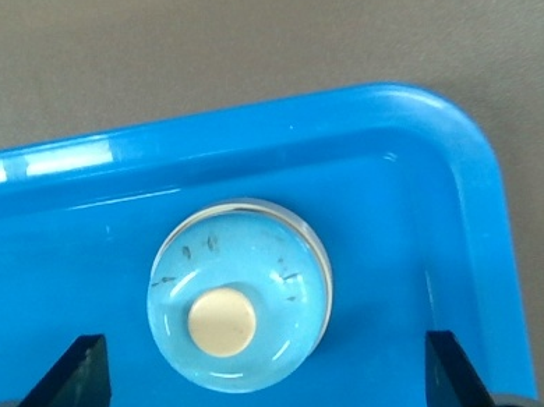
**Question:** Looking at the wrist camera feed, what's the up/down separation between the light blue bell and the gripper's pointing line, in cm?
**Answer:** 1.8 centimeters up

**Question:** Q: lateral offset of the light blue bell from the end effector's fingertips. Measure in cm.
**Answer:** 0.7 centimeters left

